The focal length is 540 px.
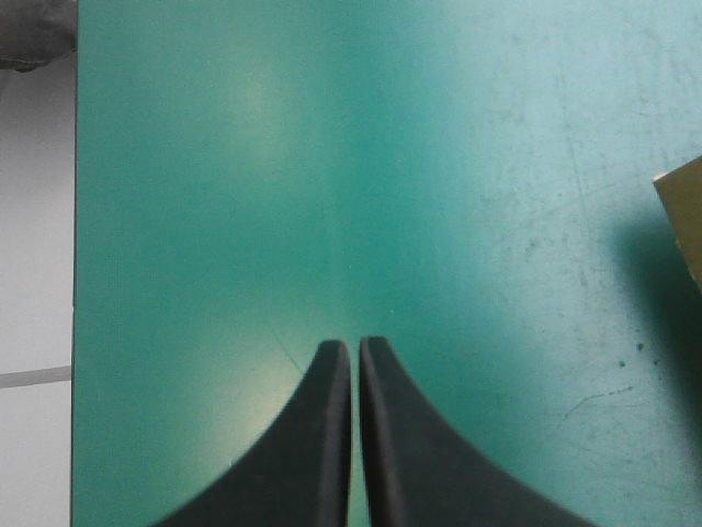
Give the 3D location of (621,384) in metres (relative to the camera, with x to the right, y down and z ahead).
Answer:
(0.152, 0.082, 0.304)

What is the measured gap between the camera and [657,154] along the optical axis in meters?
0.32

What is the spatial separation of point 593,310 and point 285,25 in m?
0.28

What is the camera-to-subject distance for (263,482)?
0.07 m

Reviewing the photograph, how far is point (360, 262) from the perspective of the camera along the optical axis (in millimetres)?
349

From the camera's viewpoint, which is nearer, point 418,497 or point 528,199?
point 418,497

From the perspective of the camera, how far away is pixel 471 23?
1.166 ft

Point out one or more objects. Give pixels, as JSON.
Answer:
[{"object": "box", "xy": [686, 214]}]

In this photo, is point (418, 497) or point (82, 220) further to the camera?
point (82, 220)

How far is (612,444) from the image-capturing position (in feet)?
0.98

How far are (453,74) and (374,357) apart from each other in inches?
11.26

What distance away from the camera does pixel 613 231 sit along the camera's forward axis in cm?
31.6

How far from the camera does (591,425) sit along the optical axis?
30.4cm

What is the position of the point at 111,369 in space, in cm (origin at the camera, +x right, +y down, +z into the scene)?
(-16.3, 9.3, 38.0)

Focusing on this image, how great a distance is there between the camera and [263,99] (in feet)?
1.25

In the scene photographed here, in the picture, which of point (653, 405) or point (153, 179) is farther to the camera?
point (153, 179)

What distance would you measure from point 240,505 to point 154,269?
34.4 centimetres

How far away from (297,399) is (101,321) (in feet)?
1.12
